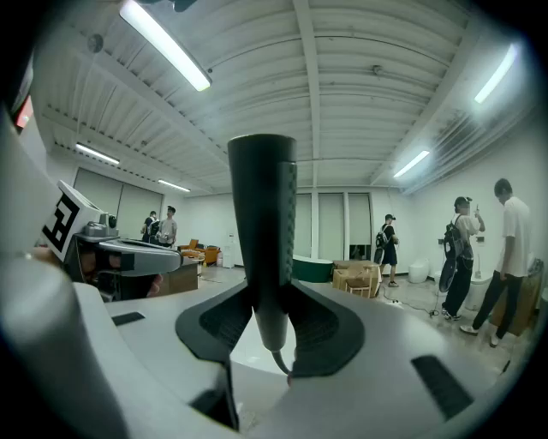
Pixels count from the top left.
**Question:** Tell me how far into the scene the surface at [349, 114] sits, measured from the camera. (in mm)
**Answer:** 1436 mm

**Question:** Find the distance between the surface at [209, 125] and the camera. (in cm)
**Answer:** 176.5 cm

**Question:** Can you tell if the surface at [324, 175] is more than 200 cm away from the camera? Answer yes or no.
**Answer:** yes

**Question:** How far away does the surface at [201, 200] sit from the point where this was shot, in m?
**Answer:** 5.151 m

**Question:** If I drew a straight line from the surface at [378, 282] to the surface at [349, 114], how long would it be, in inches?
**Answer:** 113.6 in

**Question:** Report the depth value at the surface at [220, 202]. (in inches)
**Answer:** 191.0 in

